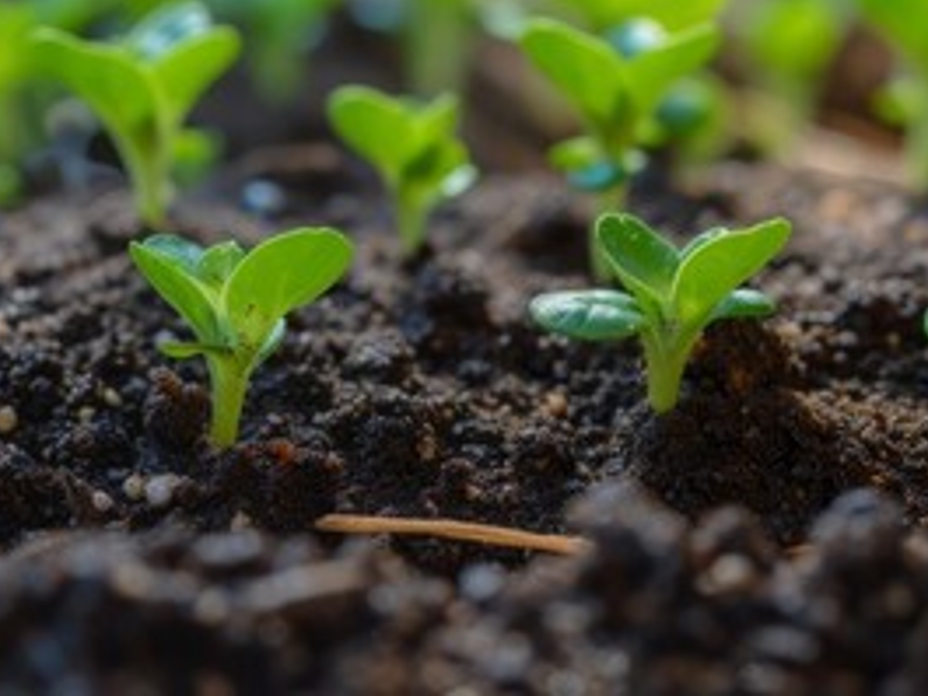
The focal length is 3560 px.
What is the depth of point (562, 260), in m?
0.52
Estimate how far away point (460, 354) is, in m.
0.48
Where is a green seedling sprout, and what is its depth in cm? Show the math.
Position in the image: (667, 292)
Endpoints: (548, 330), (786, 243)
Size in the image = √((786 - 548)² + (330 - 243)²) = 253 px
Physical size ≈ 3.0 cm
Depth = focal length · physical size / size in the image = 3560 · 3.0 / 253 = 42.2 cm
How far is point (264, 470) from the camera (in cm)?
43.3
